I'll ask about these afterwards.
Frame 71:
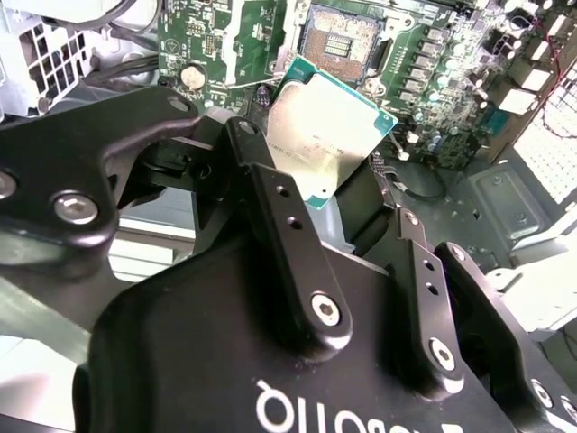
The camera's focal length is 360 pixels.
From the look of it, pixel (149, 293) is 61 mm from the camera.
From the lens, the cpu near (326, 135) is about 143 mm away.
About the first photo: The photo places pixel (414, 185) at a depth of 334 mm.
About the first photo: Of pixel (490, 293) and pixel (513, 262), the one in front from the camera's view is pixel (490, 293).
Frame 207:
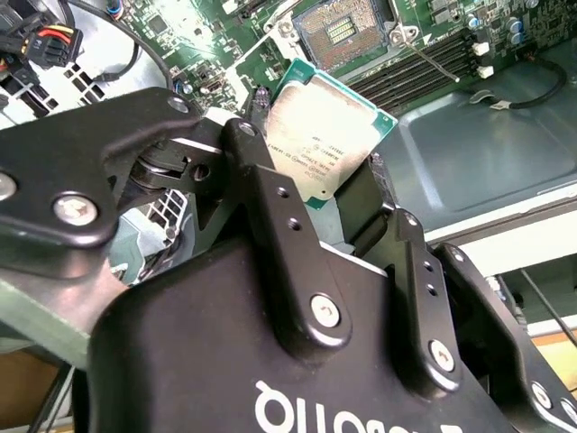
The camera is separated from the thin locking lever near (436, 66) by 283 mm.
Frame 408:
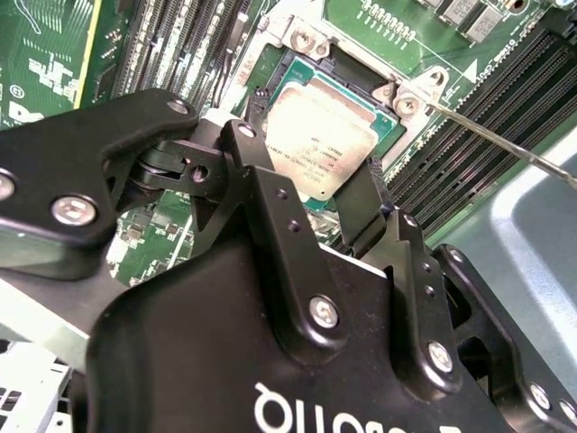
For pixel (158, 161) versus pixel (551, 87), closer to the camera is pixel (158, 161).
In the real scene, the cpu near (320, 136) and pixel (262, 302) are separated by 91 mm, point to point.
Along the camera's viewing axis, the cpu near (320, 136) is 145 mm out.
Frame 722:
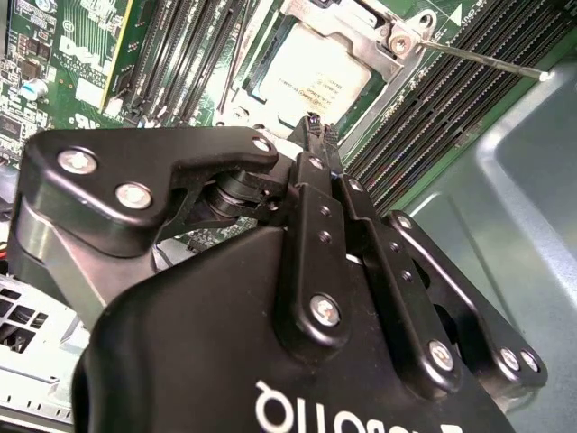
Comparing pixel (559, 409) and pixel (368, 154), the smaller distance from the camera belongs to pixel (559, 409).
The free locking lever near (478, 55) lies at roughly 120 mm from the camera.
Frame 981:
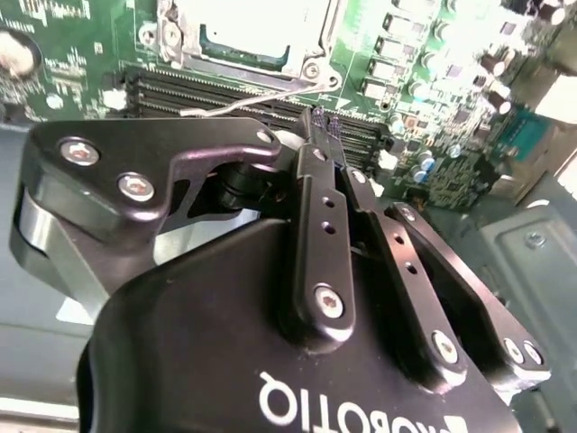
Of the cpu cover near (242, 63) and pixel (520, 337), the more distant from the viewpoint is the cpu cover near (242, 63).
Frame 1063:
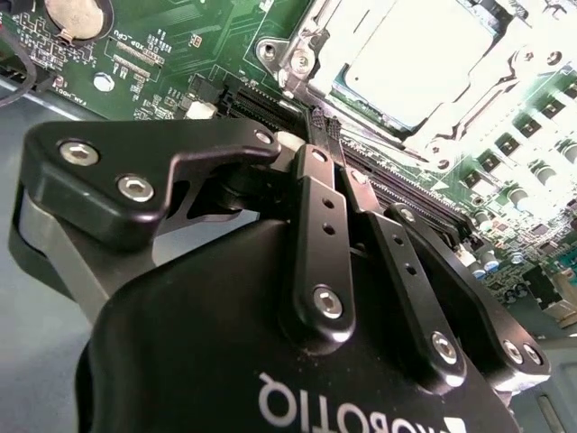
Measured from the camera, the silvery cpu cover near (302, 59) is 133 mm away.
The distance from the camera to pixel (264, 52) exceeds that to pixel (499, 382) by 50 mm.
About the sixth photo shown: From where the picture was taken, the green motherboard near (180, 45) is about 137 mm away.
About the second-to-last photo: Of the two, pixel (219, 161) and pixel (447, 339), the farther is pixel (219, 161).
